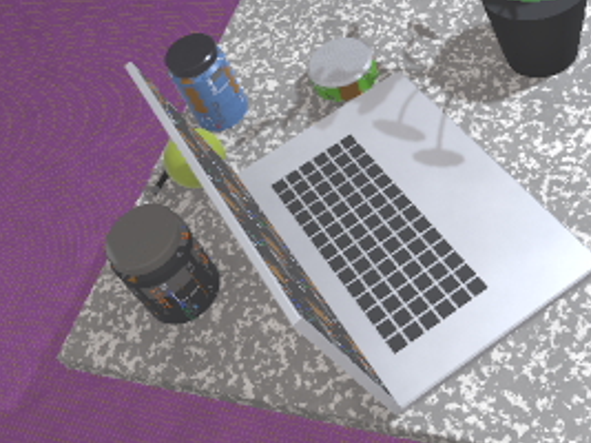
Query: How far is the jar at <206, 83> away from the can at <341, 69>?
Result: around 164 millimetres
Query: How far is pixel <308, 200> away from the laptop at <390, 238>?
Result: around 112 millimetres
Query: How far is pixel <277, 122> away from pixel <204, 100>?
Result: around 96 millimetres
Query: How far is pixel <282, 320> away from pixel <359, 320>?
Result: around 87 millimetres
